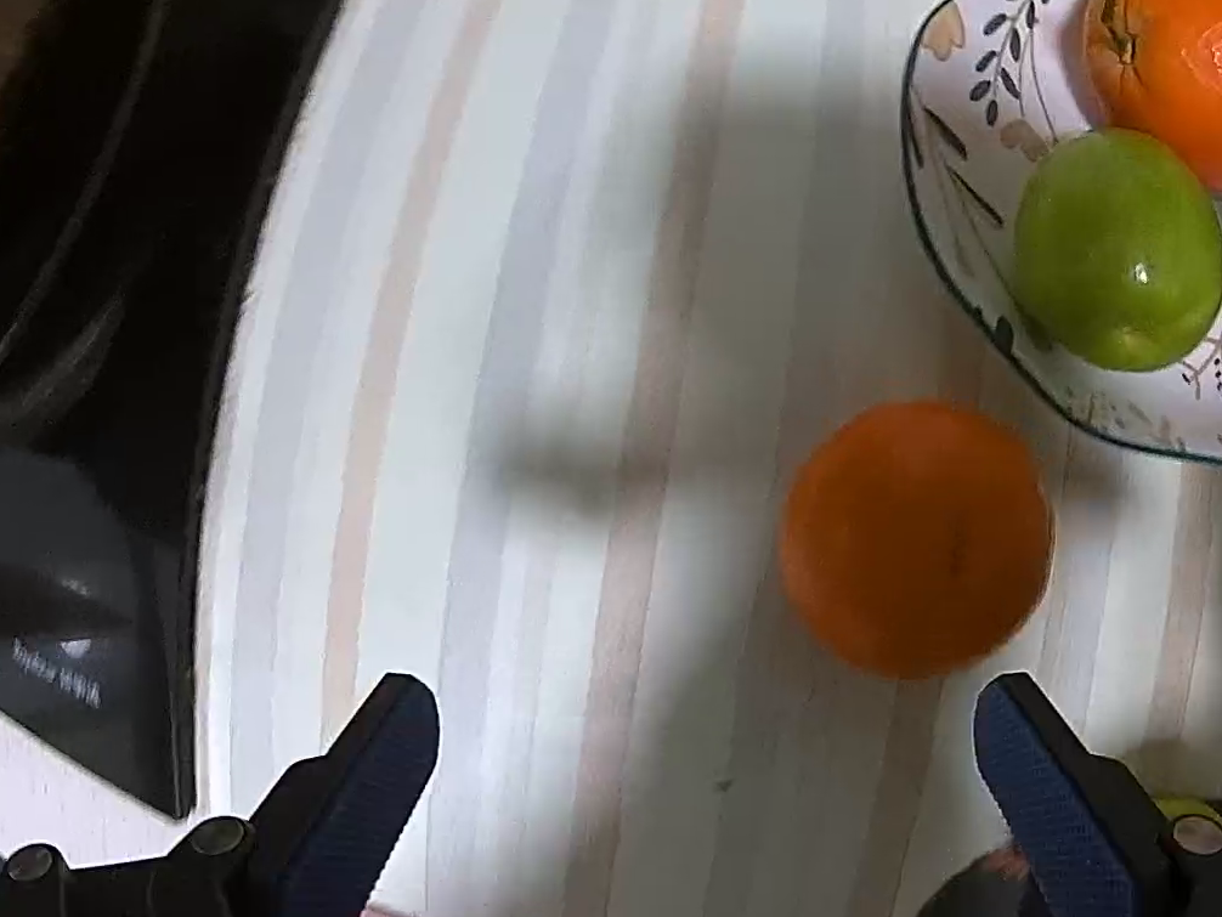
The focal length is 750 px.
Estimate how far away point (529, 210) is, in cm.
20.9
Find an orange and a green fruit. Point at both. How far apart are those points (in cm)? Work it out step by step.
Orange: pixel (916, 527), depth ≈ 14.4 cm
Green fruit: pixel (1119, 242), depth ≈ 13.6 cm
Difference in the image plane ≈ 7.6 cm
Depth difference = 14.4 - 13.6 = 0.8 cm
Straight-line distance = √(difference in the image plane² + depth difference²) = √(7.6² + 0.8²) = 7.6 cm
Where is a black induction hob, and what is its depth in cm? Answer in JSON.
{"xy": [100, 499], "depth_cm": 21.2}
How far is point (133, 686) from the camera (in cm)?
20.6
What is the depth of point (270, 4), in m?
0.224
